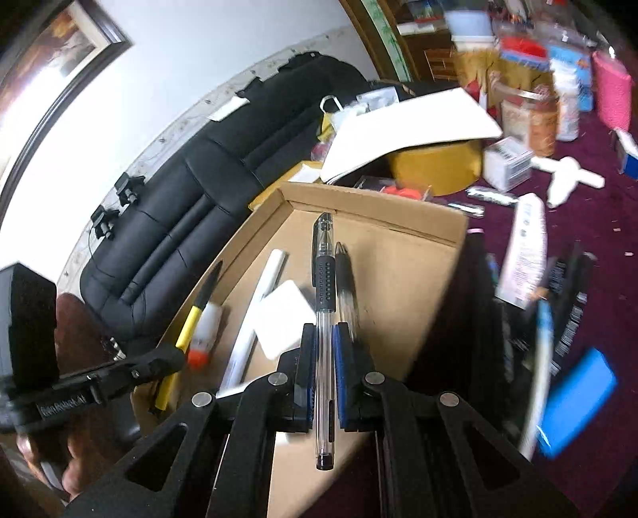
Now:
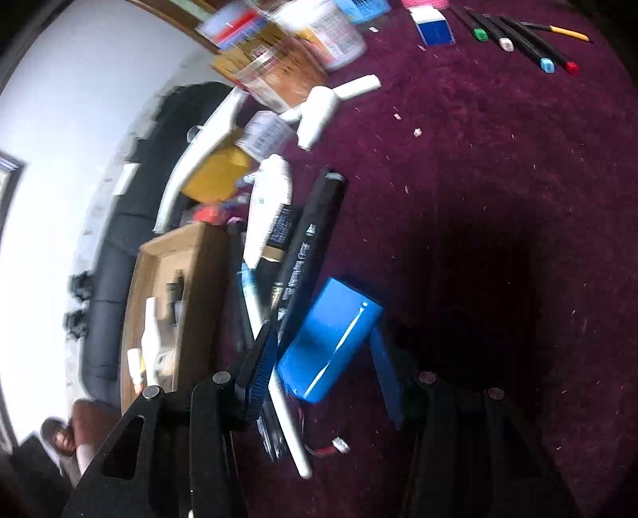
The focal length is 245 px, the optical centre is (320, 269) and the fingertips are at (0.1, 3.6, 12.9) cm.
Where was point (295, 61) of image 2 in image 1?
[555, 118]
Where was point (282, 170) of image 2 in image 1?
[540, 215]
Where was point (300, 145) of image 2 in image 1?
[551, 200]
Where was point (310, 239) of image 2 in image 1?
[581, 306]
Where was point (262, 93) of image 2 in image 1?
[516, 122]
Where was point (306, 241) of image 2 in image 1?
[578, 306]
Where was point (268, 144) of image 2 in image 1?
[516, 176]
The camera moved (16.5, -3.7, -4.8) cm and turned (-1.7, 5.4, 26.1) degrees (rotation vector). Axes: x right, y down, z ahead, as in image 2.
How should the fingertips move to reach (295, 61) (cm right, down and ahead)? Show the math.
Same point in image 1: (555, 118)
Lens distortion: too large to triangulate
Estimated depth ≈ 18.4 cm
Right of the camera ≈ -2.6 cm
Down from the camera ≈ -21.5 cm
From the fingertips = (right, down, depth) - fingertips = (-2.6, -21.5, 18.4) - (0.1, 3.6, 12.9) = (-2.7, -25.1, 5.5) cm
Between the fingers? no
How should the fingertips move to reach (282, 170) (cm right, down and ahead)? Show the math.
Same point in image 1: (540, 215)
Lens distortion: too large to triangulate
Estimated depth ≈ 19.7 cm
Right of the camera ≈ -3.2 cm
Down from the camera ≈ -8.5 cm
From the fingertips = (right, down, depth) - fingertips = (-3.2, -8.5, 19.7) - (0.1, 3.6, 12.9) = (-3.3, -12.1, 6.8) cm
Between the fingers? no
